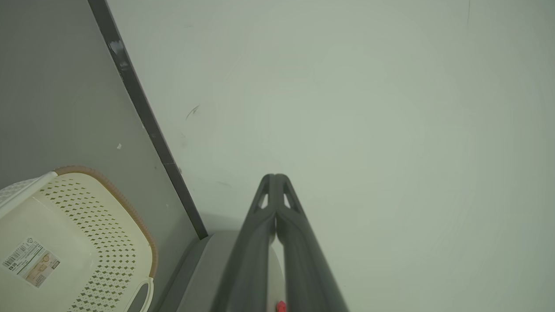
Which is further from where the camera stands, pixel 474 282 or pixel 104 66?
pixel 474 282

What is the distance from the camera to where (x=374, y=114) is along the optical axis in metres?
0.52

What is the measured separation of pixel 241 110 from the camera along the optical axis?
22.70 inches

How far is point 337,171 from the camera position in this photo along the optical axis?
62.1 cm

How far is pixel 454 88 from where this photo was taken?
18.04 inches

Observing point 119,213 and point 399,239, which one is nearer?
point 119,213

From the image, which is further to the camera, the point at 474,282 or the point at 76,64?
the point at 474,282

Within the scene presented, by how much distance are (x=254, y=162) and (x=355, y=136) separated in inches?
11.80

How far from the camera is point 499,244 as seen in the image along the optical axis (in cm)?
64.4

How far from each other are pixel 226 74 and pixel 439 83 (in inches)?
19.76

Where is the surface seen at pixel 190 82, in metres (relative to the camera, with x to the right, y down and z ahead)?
(-0.229, -0.194, 0.558)

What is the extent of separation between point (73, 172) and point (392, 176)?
693 mm

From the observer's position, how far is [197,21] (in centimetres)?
48.1

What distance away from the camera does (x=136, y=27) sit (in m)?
0.50

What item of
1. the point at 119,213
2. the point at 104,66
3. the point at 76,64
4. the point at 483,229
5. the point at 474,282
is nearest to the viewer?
the point at 119,213

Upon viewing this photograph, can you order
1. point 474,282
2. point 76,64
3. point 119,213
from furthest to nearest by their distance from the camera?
point 474,282, point 76,64, point 119,213

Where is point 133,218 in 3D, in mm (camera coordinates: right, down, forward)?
(-277, 122, 408)

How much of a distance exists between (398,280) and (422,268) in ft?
0.36

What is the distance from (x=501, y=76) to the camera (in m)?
0.42

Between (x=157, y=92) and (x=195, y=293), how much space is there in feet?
1.84

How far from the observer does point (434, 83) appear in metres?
0.46

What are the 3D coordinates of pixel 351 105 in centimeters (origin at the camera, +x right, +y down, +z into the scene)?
(18.4, -12.5, 52.5)

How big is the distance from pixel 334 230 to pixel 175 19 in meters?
0.77
